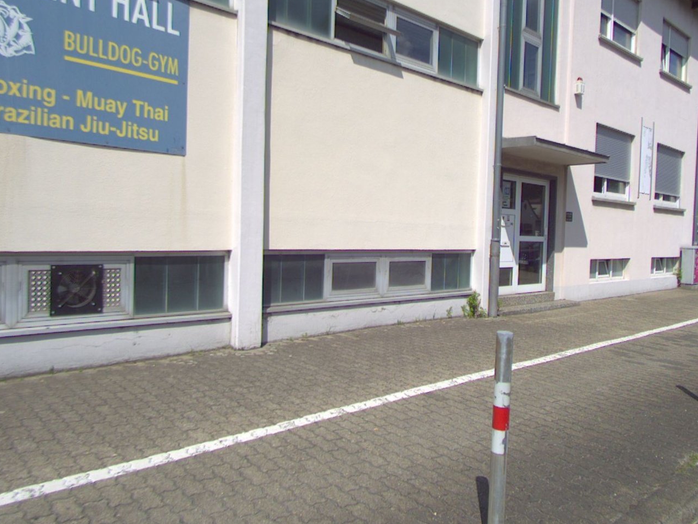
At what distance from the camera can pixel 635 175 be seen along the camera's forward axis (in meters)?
12.3

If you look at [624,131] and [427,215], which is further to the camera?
[624,131]

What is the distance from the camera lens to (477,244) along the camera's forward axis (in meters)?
8.60

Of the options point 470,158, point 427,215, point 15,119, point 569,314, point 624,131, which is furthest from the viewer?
point 624,131

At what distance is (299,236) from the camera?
6415mm

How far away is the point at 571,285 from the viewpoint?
1061cm

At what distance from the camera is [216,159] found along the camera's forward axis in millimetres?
5672

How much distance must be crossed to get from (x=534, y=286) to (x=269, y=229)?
5902mm

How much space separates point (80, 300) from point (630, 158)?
11807 millimetres

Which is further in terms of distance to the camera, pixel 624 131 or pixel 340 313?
pixel 624 131

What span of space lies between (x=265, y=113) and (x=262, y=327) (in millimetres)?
2287

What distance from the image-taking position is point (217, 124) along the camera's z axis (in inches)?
222

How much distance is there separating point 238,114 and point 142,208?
4.48 ft

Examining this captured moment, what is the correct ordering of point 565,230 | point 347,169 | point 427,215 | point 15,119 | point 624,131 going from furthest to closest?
point 624,131 → point 565,230 → point 427,215 → point 347,169 → point 15,119

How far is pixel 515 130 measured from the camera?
917 centimetres

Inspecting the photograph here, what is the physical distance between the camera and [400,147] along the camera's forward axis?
7.39m

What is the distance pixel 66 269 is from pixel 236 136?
2069 mm

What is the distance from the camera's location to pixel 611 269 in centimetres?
1215

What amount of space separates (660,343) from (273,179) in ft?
17.3

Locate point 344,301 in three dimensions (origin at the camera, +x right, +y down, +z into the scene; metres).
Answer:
(-0.05, 0.47, 6.79)

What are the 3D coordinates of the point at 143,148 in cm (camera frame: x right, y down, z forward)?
(-194, -103, 516)

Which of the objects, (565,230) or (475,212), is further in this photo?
(565,230)

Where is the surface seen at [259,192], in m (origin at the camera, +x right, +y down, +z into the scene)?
(-0.96, -0.72, 5.86)
